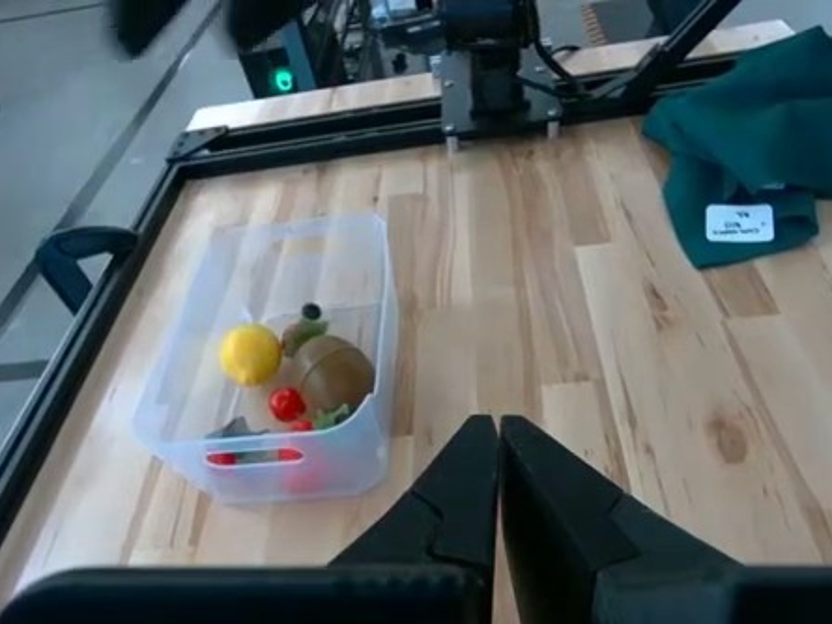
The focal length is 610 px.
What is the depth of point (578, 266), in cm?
50.4
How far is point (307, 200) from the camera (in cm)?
63.6
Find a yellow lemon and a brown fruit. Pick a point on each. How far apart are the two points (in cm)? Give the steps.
Yellow lemon: pixel (249, 352), depth ≈ 42.7 cm
Brown fruit: pixel (331, 365), depth ≈ 40.2 cm
Offset across the image ≈ 6.4 cm
Depth offset = 42.7 - 40.2 = 2.5 cm
Total distance = √(offset across the image² + depth offset²) = √(6.4² + 2.5²) = 6.9 cm
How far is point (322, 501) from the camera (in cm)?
38.7
